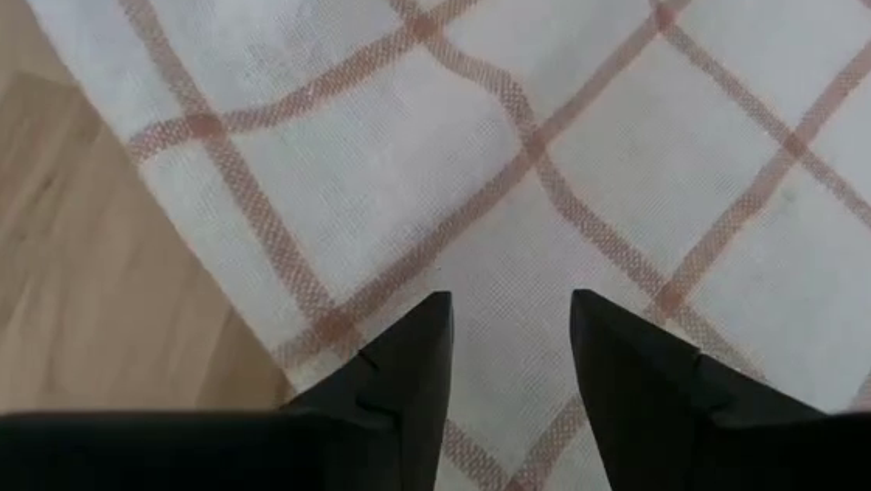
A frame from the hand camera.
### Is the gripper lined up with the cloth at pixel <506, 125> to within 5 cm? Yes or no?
Yes

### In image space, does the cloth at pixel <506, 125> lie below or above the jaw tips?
Above.

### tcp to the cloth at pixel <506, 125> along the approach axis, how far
Roughly 4.1 cm.

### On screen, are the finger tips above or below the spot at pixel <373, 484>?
Above.

